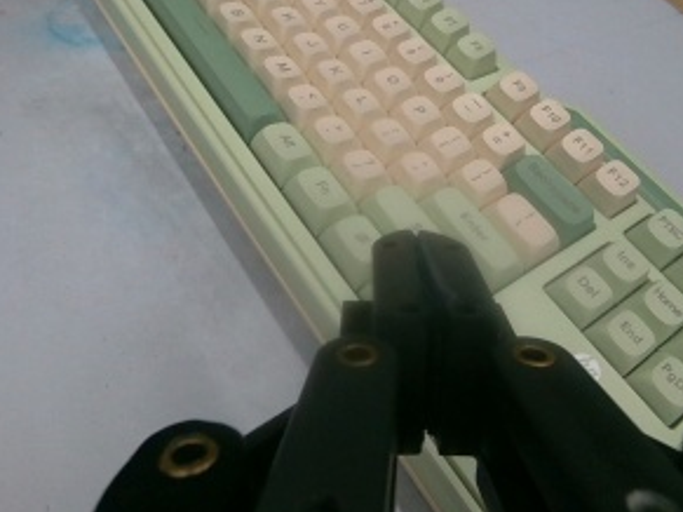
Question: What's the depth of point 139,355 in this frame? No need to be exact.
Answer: 6 inches

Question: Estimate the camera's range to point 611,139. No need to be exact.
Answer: 8 inches

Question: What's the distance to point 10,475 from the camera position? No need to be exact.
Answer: 5 inches

